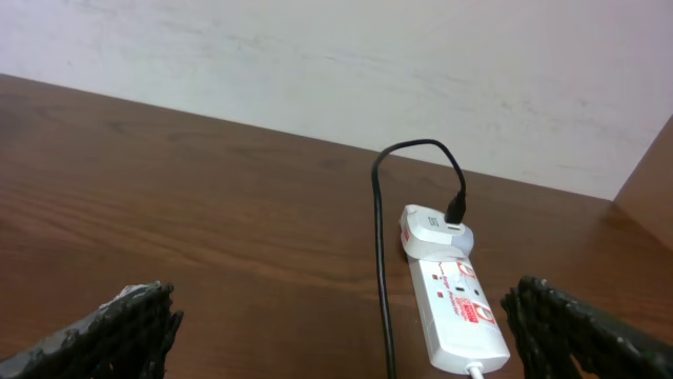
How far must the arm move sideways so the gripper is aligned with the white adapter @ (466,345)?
right 10.3cm
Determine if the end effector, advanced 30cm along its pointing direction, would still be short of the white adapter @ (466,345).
no
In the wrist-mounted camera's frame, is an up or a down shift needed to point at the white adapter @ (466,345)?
down
